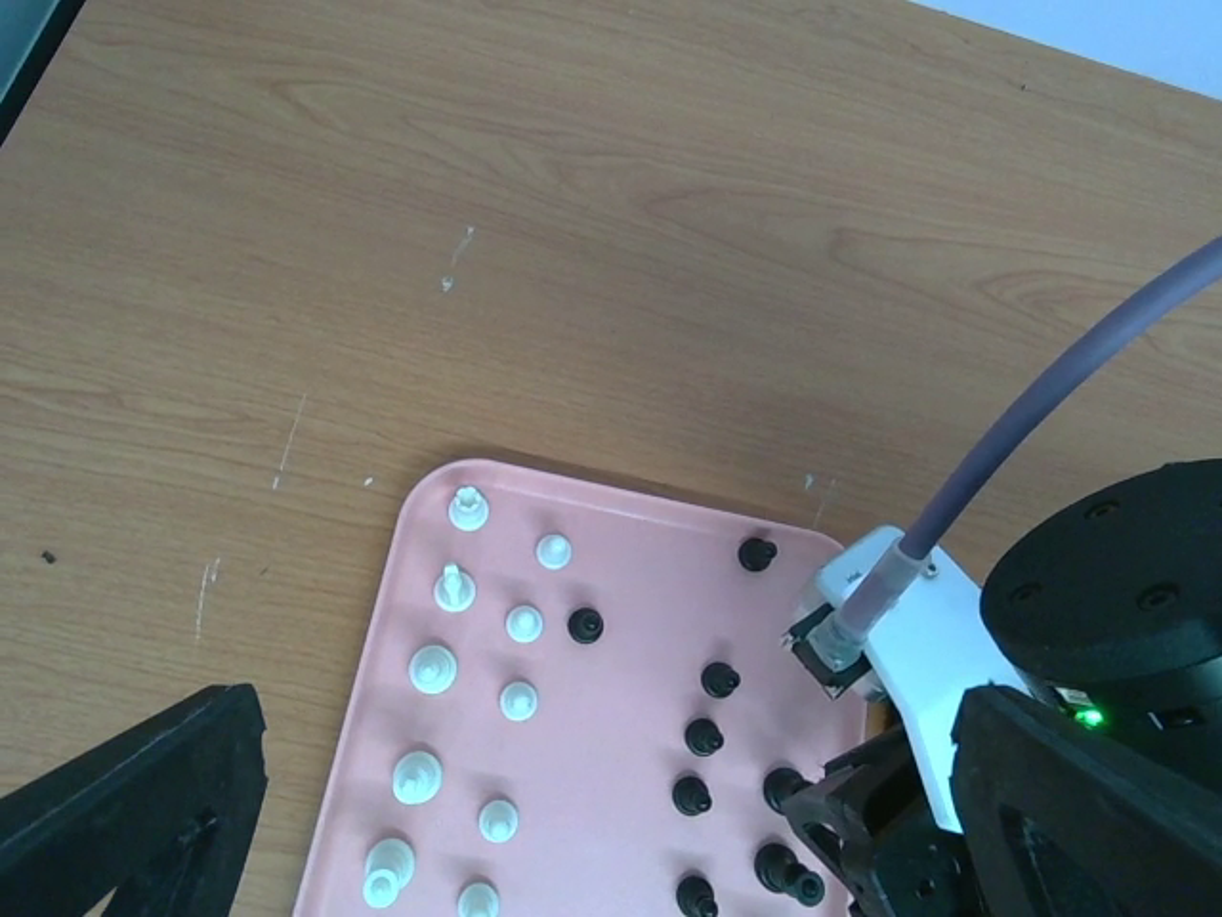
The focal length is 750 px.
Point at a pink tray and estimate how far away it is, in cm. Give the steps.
Location: (604, 849)
Edges: (356, 685), (862, 732)
Size in pixels = sqrt((862 - 356)^2 + (732 - 685)^2) = 508 px
Actual size ≈ 22.3 cm
Depth = focal length * actual size / size in pixels = 750 * 22.3 / 508 = 32.9 cm
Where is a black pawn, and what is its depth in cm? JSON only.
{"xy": [757, 553], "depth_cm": 34.8}
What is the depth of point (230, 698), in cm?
8.8
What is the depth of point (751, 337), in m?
0.392
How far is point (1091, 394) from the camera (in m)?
0.416
